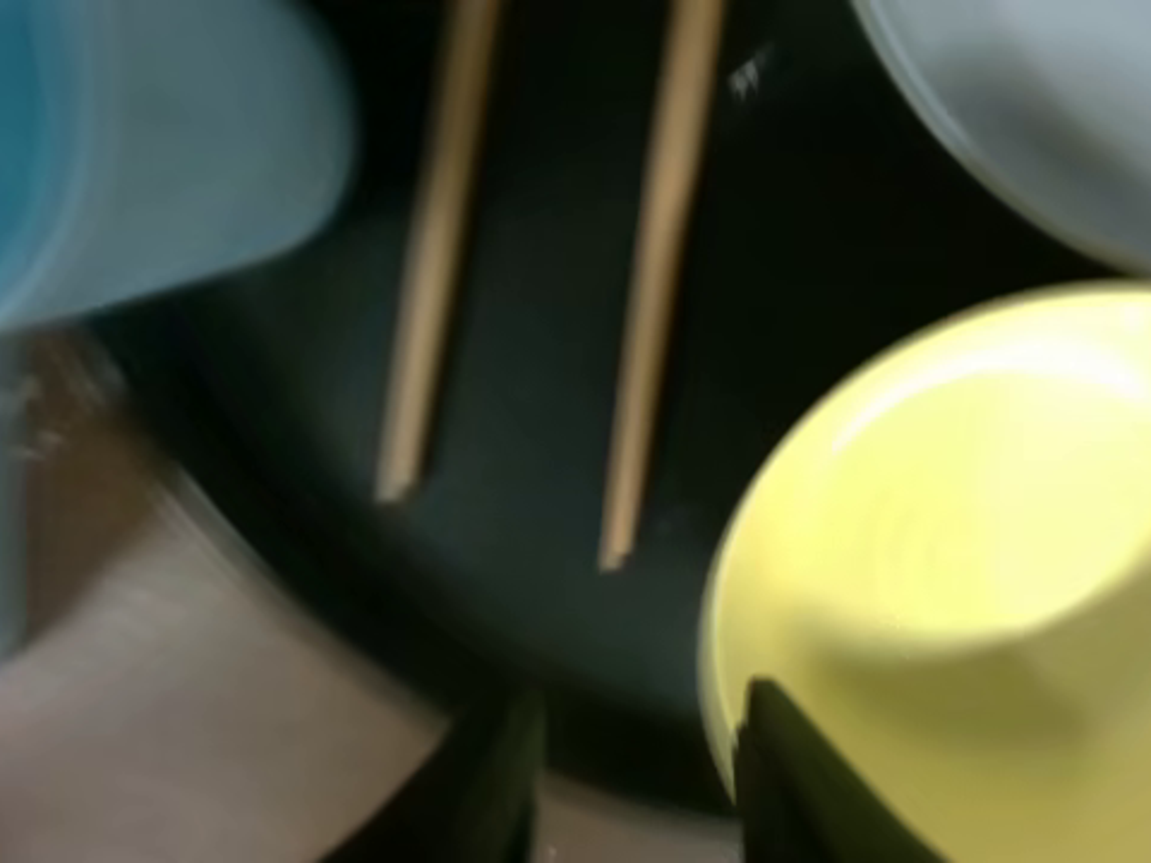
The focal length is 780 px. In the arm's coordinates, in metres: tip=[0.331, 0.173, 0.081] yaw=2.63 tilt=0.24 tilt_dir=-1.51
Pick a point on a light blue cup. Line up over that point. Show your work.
Light blue cup: pixel (116, 133)
Spot straight below the gripper: (683, 502)
Gap right in the image ≈ -0.061 m
Gap up in the image ≈ 0.068 m
Image right, in the arm's axes = (cos(yaw), sin(yaw)) = (cos(2.63), sin(2.63)) = (-0.872, 0.490)
Image up, in the arm's axes = (-sin(yaw), cos(yaw)) = (-0.490, -0.872)
Move = gap right * image right + gap up * image up = -0.061 * (-0.872, 0.490) + 0.068 * (-0.490, -0.872) = (0.020, -0.089) m
Goal = tip + move = (0.331, 0.173) + (0.020, -0.089) = (0.351, 0.084) m
Length of the move = sqrt(0.020^2 + (-0.089)^2) = 0.091 m
Lined up to begin with (within 0.02 m)? 0.091 >= 0.02, so no
